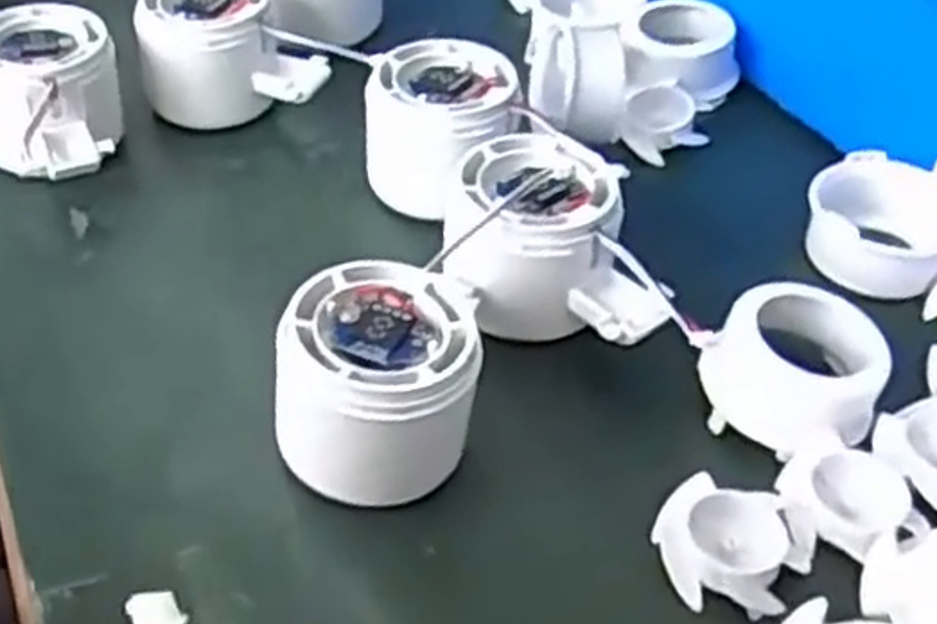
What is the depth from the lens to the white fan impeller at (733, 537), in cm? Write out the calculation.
Edge pixels: (650, 539), (816, 539)
Actual span across the view ≈ 4.7 cm
Span in the image = 816 − 650 = 166 px
Focal length ≈ 1150 px
Depth = focal length × actual span / span in the image = 1150 × 4.7 / 166 = 32.6 cm
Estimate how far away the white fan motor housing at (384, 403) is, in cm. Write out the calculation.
Edge pixels: (378, 260), (378, 507)
Actual span across the view ≈ 7.5 cm
Span in the image = 507 − 260 = 247 px
Depth = focal length × actual span / span in the image = 1150 × 7.5 / 247 = 34.9 cm
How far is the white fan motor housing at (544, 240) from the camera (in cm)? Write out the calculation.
Edge pixels: (532, 131), (532, 343)
Actual span across the view ≈ 7.3 cm
Span in the image = 343 − 131 = 212 px
Depth = focal length × actual span / span in the image = 1150 × 7.3 / 212 = 39.6 cm
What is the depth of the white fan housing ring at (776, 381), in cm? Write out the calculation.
Edge pixels: (696, 369), (892, 369)
Actual span across the view ≈ 6.2 cm
Span in the image = 892 − 696 = 196 px
Depth = focal length × actual span / span in the image = 1150 × 6.2 / 196 = 36.4 cm
